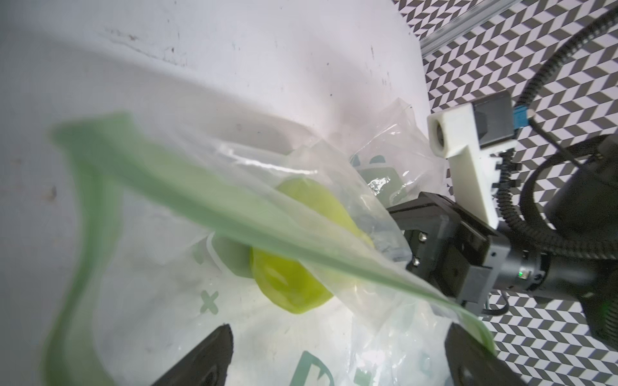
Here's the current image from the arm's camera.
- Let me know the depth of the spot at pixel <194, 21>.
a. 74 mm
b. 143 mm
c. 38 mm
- b. 143 mm
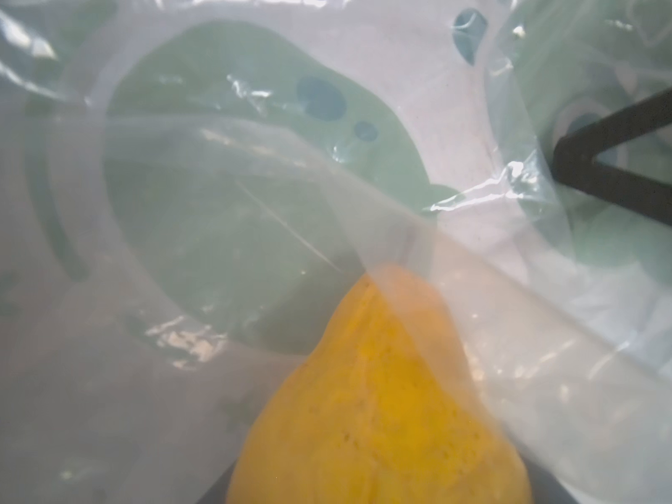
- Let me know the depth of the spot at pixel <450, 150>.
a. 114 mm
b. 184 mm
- a. 114 mm
